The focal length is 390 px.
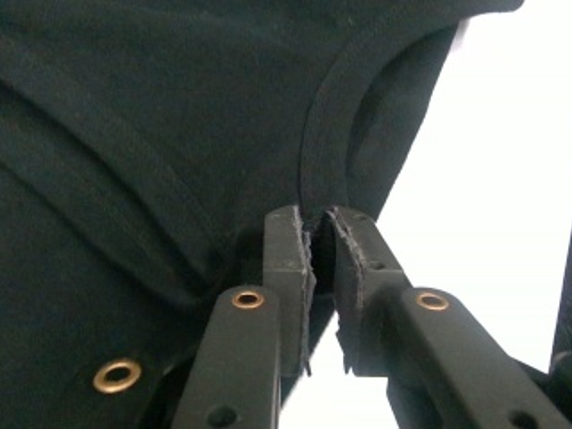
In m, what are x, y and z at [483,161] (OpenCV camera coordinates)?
(0.085, -0.023, 0.167)

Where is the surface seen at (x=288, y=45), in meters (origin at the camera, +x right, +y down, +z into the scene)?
(0.001, -0.070, 0.160)

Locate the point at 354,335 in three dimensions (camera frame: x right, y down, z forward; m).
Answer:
(0.014, 0.025, 0.081)

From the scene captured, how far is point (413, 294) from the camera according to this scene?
0.238ft

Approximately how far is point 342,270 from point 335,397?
1.93 inches

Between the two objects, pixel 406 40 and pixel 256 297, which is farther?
pixel 406 40

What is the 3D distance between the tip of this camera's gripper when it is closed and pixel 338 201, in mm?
24

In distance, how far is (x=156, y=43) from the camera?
14.3 centimetres

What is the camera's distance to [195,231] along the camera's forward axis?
113 mm

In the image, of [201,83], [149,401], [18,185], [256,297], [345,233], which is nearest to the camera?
[149,401]

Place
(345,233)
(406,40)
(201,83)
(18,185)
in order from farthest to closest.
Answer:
(406,40) → (201,83) → (18,185) → (345,233)

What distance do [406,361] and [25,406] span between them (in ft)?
0.283

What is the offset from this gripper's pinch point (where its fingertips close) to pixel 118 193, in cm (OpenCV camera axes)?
(-5.9, -1.4, 0.3)

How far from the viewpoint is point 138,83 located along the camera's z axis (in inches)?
5.44

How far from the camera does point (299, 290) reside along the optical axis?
80mm

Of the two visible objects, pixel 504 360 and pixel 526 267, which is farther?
pixel 526 267

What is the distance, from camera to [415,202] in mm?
155

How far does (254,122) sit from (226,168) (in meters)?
0.023

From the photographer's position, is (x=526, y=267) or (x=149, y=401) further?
(x=526, y=267)

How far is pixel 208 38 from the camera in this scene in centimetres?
14.9

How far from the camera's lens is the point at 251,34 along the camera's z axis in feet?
0.512

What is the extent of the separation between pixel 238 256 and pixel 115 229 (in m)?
0.036

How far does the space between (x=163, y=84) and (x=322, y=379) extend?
0.372ft

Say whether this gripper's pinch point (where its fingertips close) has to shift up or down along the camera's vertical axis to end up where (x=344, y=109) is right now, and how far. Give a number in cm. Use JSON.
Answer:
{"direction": "up", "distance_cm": 4.8}

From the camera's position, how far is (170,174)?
12.2 centimetres

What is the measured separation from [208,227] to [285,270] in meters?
0.044

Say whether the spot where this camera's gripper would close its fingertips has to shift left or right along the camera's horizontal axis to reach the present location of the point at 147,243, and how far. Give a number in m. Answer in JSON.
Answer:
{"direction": "left", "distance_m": 0.047}
